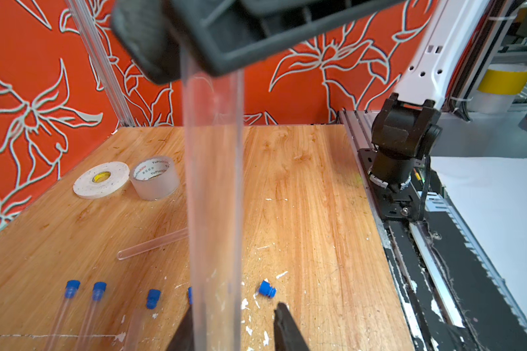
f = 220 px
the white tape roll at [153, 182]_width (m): 0.088
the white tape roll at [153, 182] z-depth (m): 0.449
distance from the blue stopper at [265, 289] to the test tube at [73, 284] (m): 0.287
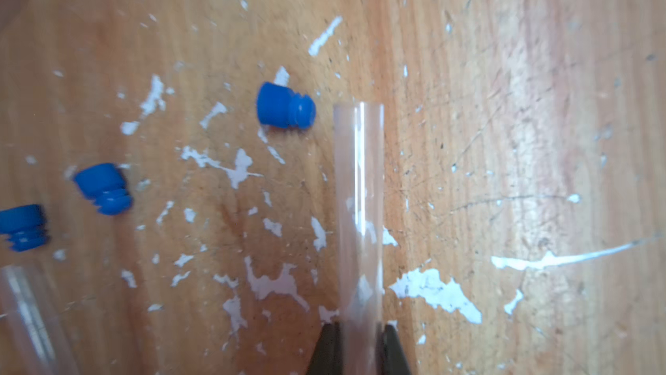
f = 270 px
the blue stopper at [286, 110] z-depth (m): 0.107
